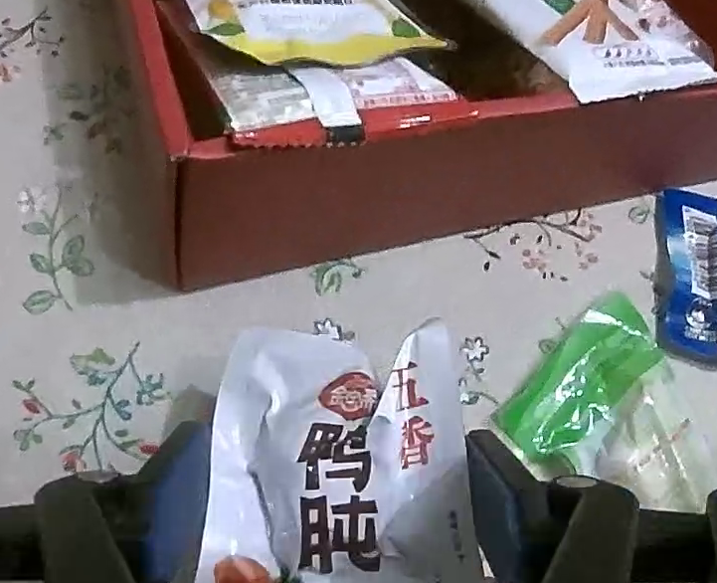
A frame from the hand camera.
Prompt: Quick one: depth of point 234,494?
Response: Its depth is about 15.0 centimetres.

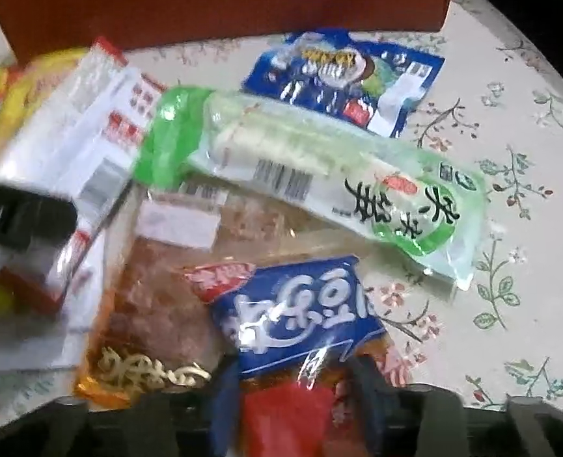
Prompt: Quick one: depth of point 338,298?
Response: Its depth is about 16.8 centimetres.

